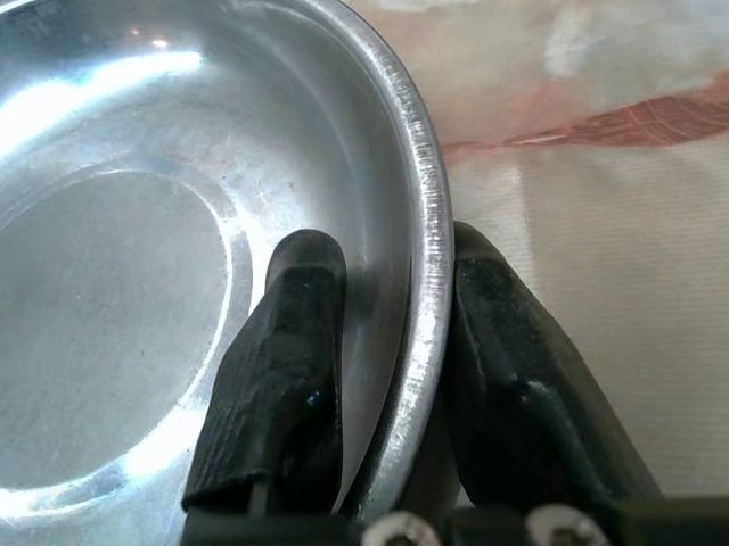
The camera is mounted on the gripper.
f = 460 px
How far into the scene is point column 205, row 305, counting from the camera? Approximately 11.4cm
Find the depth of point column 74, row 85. Approximately 14.8cm
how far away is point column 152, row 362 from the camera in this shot Approximately 11.0cm
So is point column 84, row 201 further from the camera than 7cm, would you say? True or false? True
